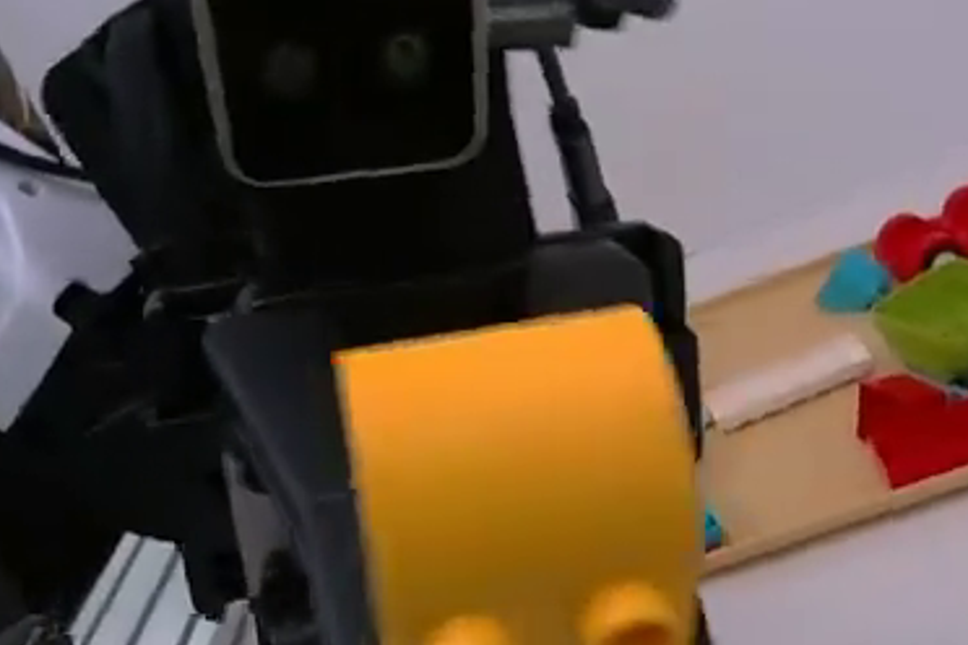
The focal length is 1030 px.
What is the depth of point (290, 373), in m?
0.15
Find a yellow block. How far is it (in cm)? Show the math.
Location: (521, 451)
Edge pixels: (371, 583), (698, 535)
Size in pixels = √((698 - 371)² + (583 - 535)²) = 331 px
Actual size ≈ 3.1 cm
Distance from the camera = focal length × actual size / size in pixels = 1030 × 3.1 / 331 = 9.6 cm
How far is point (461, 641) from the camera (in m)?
0.09
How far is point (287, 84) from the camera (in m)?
0.15
